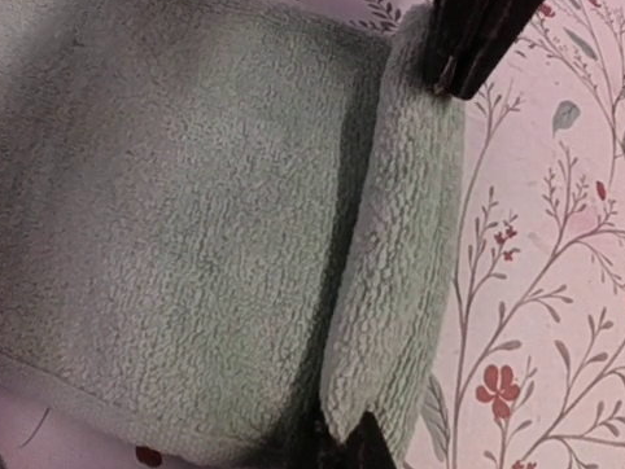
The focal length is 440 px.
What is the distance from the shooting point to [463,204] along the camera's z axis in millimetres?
134

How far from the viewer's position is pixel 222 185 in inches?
4.19

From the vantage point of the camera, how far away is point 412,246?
96 millimetres

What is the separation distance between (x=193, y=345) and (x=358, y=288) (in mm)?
37

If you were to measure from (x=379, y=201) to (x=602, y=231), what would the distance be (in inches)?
4.02

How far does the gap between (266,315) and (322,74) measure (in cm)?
7.1

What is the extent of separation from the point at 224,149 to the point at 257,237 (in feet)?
0.08

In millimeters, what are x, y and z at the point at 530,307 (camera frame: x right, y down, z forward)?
(68, 24, 126)

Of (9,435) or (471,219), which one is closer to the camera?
(9,435)

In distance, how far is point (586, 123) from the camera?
6.29 inches

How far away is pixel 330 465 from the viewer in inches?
2.98

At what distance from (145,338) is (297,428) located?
0.123ft

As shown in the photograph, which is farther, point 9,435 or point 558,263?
point 558,263

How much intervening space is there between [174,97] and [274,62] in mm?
31

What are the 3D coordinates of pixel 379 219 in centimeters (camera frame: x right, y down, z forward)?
(1.5, -0.3, 9.8)

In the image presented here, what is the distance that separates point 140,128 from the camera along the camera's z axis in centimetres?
10.8

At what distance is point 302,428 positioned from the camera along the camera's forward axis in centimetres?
9.0

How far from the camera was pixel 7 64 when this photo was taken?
0.11 metres

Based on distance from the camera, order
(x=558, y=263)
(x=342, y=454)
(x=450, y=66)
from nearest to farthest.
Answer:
(x=342, y=454) → (x=450, y=66) → (x=558, y=263)

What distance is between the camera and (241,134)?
11.3cm

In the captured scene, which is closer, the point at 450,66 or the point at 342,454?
the point at 342,454

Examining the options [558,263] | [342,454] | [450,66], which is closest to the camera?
[342,454]

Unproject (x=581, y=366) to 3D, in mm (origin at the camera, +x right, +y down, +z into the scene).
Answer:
(86, 44, 121)
